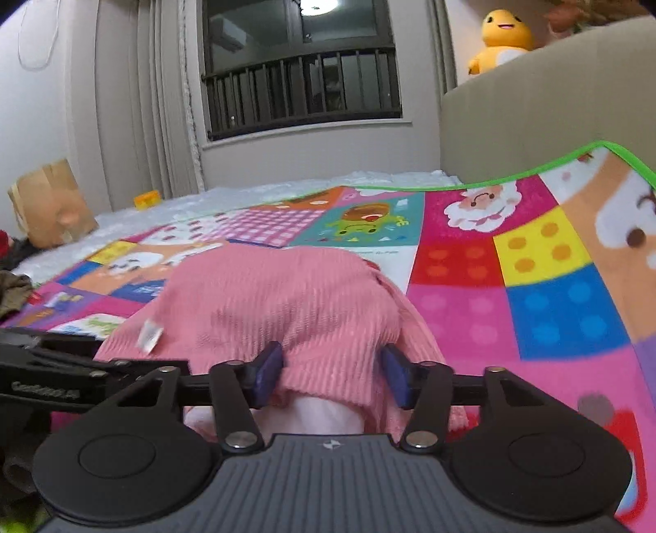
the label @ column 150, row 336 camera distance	16.0 centimeters
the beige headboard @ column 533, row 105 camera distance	37.4 centimeters
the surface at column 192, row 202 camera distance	97.9 centimeters
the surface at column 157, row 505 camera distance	3.4 centimeters
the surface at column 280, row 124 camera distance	190.6 centimeters
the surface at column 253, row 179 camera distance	201.3 centimeters
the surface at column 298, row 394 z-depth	11.7 centimeters
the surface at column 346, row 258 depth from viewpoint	17.0 centimeters
